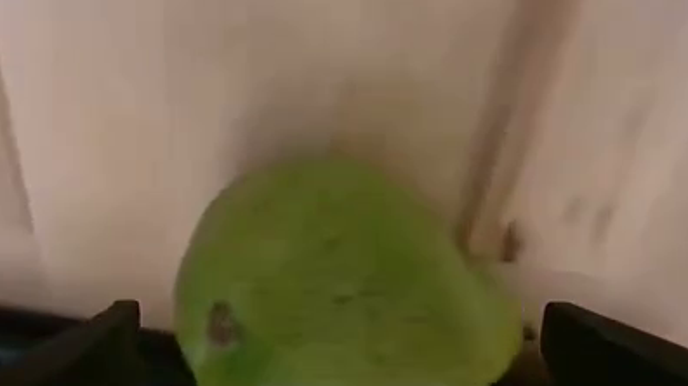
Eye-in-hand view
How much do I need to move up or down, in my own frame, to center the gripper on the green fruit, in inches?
Down: 0.1 inches.
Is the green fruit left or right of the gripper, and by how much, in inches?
Left: 0.1 inches.
